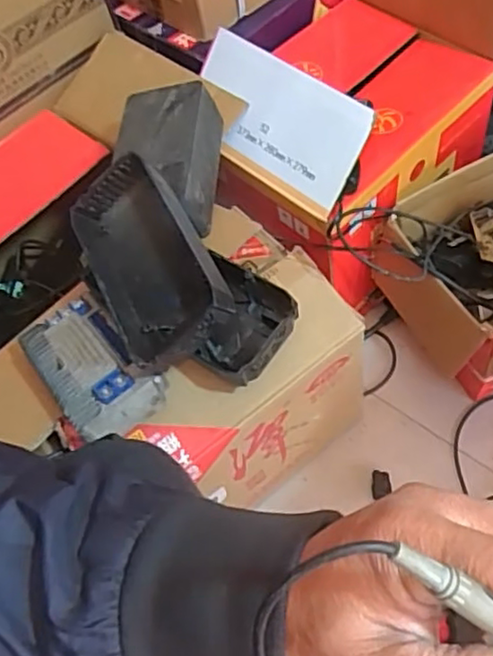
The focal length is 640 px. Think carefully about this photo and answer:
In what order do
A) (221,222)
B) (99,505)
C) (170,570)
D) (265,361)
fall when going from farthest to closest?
(221,222) > (265,361) > (99,505) > (170,570)

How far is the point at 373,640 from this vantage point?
216mm

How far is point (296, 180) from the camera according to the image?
79.4cm

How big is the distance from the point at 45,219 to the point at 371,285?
0.487 m

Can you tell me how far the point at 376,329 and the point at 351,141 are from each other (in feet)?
1.151

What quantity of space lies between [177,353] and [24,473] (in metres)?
0.263

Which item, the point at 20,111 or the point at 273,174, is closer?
the point at 273,174

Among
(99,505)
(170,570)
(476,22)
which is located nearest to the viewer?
(170,570)

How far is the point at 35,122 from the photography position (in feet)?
2.933

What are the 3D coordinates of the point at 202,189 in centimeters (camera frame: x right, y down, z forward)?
(-4.7, -15.8, 72.3)

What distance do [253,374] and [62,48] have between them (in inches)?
22.37

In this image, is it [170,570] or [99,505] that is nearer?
[170,570]

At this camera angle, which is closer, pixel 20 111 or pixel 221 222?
pixel 221 222

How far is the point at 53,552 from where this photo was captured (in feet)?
0.939

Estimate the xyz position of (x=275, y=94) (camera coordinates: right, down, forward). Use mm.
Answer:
(38, -295, 787)

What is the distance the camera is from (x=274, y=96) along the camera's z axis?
0.789 m

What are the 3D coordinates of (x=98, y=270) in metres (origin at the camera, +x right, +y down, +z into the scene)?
(-0.142, -0.059, 0.650)

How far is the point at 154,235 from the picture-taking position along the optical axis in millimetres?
712

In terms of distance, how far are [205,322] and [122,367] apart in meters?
0.104

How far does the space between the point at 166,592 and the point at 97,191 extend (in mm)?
492

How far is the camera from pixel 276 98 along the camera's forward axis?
0.788m

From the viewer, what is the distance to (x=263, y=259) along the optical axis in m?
0.713

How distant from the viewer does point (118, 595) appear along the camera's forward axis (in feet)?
0.886
